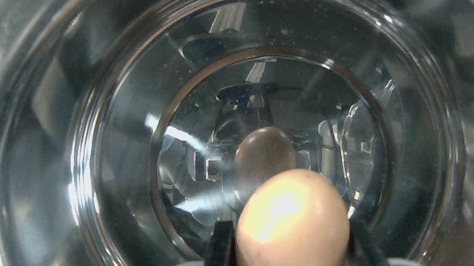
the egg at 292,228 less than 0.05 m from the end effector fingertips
Yes.
